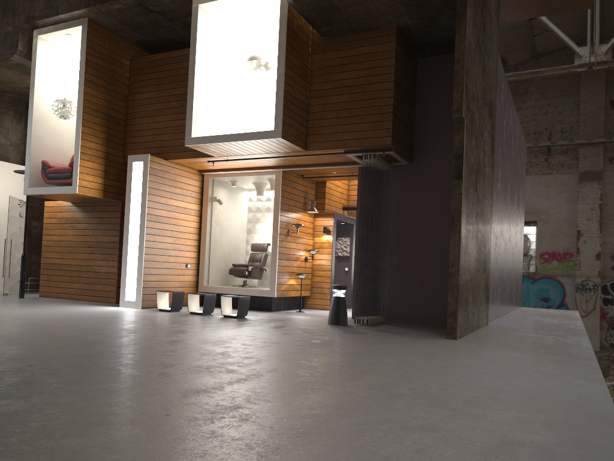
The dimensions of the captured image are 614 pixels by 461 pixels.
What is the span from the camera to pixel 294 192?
38.7 feet

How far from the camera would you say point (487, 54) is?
9.50 m

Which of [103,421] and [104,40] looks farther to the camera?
[104,40]

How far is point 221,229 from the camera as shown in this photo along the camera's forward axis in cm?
1256

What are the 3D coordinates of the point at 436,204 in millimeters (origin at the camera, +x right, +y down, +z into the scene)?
(2410, -971, 9907)

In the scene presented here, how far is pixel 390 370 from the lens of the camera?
4.92 metres

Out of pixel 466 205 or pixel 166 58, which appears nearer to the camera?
pixel 466 205

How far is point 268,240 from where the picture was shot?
13233mm

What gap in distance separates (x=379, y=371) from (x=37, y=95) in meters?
10.1

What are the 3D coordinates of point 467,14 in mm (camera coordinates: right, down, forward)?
(2340, -3528, 7720)

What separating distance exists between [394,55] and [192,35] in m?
3.69

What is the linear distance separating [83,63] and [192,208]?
11.8 feet

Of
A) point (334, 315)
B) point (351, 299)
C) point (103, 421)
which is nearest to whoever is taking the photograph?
point (103, 421)

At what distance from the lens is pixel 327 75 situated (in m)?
9.47

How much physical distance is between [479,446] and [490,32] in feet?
29.7

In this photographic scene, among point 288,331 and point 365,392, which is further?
point 288,331

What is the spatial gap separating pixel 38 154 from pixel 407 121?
774 cm

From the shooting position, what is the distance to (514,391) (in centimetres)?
426

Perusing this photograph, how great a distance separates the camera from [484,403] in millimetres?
3793

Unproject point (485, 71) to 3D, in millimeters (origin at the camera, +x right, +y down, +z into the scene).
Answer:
(3146, -3265, 9366)

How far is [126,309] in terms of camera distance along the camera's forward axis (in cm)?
1024

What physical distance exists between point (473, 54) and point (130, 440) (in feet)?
25.3

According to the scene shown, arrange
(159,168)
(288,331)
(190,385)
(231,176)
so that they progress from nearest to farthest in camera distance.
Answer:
(190,385), (288,331), (159,168), (231,176)
